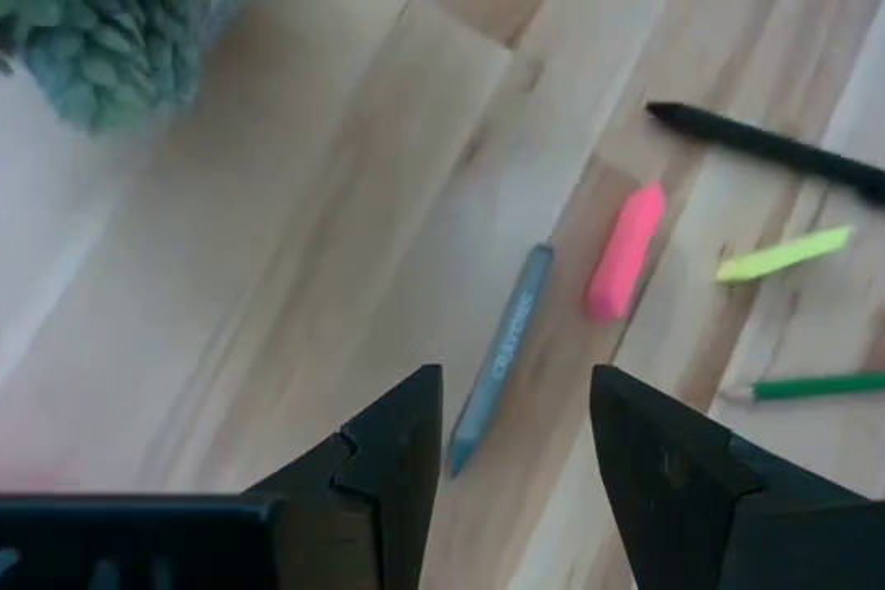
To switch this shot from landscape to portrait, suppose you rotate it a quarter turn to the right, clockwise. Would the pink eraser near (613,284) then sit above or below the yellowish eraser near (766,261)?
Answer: above
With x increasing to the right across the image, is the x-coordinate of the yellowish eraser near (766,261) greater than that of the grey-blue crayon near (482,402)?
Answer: yes
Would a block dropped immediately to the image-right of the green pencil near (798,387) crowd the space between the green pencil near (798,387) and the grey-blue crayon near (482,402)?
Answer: no
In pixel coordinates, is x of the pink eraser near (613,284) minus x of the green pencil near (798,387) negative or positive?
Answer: negative
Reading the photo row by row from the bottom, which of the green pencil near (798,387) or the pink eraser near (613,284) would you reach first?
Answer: the green pencil
